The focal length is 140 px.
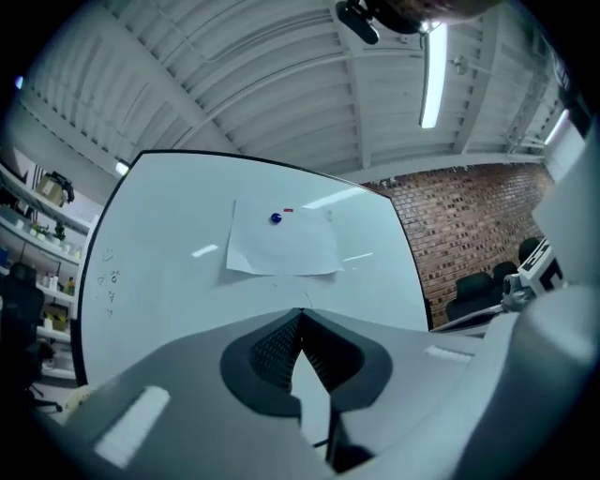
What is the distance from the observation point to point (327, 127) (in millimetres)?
1344

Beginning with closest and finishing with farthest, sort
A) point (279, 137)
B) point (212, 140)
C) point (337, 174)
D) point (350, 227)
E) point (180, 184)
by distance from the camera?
point (180, 184) < point (350, 227) < point (212, 140) < point (279, 137) < point (337, 174)

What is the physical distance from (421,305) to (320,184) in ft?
2.200

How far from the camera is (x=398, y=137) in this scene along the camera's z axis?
135.0 centimetres

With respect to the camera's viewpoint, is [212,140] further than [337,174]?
No

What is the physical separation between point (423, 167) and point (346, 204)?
1.819m

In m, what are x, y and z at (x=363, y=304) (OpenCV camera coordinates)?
(0.184, 0.192, 0.369)

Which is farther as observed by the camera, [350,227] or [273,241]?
[350,227]

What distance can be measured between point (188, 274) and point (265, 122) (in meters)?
1.651

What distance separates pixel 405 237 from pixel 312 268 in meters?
0.552

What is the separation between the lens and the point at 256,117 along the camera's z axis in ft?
3.846

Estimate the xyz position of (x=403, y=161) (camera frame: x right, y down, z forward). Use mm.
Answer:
(1365, -1011, 1478)

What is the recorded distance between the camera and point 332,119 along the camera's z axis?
4.102 ft

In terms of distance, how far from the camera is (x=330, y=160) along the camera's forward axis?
1762 mm

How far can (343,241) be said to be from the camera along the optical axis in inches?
17.11

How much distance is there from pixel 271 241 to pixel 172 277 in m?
0.240

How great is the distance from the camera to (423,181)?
1.312m

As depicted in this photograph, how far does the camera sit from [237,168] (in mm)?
402

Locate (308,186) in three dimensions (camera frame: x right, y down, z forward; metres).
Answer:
(0.032, -0.185, 0.480)

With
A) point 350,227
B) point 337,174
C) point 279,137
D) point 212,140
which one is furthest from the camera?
point 337,174

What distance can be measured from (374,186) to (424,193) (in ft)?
1.963

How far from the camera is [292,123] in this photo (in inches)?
50.24

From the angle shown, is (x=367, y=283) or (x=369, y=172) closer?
(x=367, y=283)
